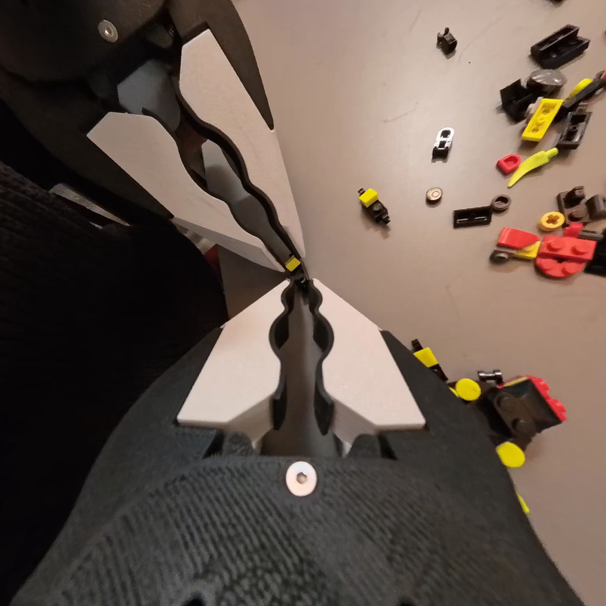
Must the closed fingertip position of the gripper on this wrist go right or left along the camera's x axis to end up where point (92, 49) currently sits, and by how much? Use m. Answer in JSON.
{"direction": "left", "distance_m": 0.074}

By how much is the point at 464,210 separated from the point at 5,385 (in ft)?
0.698

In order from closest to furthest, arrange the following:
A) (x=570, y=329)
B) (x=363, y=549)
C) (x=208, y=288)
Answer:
1. (x=363, y=549)
2. (x=570, y=329)
3. (x=208, y=288)

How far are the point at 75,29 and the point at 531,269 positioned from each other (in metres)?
0.200

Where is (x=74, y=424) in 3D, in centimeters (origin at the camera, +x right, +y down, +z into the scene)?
(-10.6, 5.7, 11.8)

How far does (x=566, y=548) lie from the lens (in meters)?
0.095

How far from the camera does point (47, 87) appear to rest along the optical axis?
92 millimetres

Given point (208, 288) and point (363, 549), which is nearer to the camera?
point (363, 549)

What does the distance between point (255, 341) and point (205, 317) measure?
0.326 feet

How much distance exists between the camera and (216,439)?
0.198 feet

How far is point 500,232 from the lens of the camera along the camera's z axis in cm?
12.3

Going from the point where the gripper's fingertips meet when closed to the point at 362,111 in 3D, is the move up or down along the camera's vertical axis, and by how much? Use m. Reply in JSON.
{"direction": "up", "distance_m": 0.111}

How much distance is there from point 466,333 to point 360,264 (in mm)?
63

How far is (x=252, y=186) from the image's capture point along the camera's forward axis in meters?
0.122

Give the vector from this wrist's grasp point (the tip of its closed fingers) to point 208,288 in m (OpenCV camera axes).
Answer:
(-0.069, 0.004, 0.032)

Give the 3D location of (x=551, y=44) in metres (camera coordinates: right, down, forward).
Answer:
(0.122, -0.127, 0.125)

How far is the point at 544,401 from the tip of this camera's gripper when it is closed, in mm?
117

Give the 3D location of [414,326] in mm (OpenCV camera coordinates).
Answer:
(57, 12, 130)

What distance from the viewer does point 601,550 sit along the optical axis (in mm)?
91

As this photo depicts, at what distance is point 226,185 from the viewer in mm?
203

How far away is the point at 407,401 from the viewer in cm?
6.9

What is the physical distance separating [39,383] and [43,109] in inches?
4.26

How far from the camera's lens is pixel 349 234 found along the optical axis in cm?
15.4

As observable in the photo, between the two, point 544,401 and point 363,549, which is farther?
point 544,401

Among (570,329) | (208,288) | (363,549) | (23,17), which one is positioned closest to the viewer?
(363,549)

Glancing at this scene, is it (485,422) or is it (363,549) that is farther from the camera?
(485,422)

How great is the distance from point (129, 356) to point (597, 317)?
22.4 cm
